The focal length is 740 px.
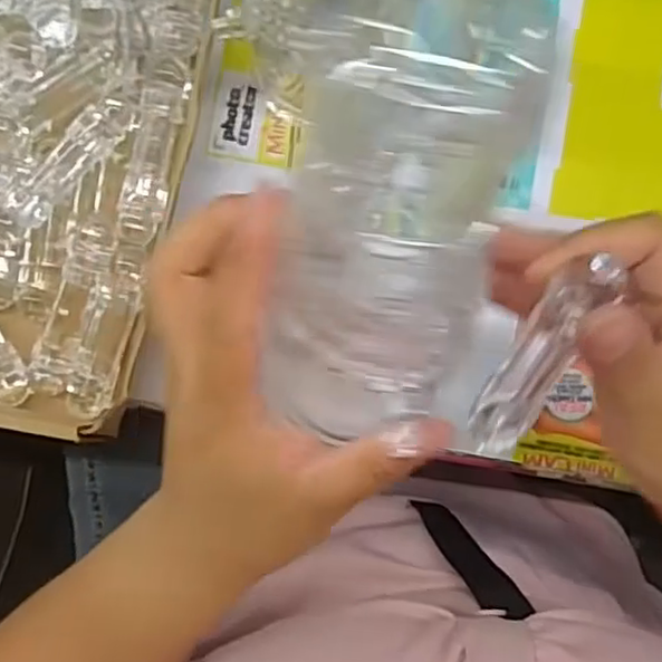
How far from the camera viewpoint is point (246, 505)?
0.252m

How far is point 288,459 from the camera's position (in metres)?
0.246

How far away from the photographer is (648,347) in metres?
0.225

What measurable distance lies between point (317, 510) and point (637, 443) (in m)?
0.110

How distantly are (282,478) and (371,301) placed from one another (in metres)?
0.068

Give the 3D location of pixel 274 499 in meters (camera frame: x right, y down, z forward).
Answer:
(-0.018, 0.057, 0.249)

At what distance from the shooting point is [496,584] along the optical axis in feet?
1.308

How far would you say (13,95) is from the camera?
39.4cm

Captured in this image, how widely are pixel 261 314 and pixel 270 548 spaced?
0.316ft

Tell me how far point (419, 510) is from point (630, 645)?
0.185 m

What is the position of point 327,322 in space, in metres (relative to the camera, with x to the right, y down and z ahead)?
(0.000, -0.003, 0.220)

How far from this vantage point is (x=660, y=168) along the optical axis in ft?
1.368

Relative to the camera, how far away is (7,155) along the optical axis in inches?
15.55

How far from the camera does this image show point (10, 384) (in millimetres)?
394

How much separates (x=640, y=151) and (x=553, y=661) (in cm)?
28.7

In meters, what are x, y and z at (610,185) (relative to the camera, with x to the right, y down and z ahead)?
(0.162, -0.084, 0.415)

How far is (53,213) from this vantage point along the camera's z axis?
400 mm

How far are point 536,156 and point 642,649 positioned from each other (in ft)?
0.860
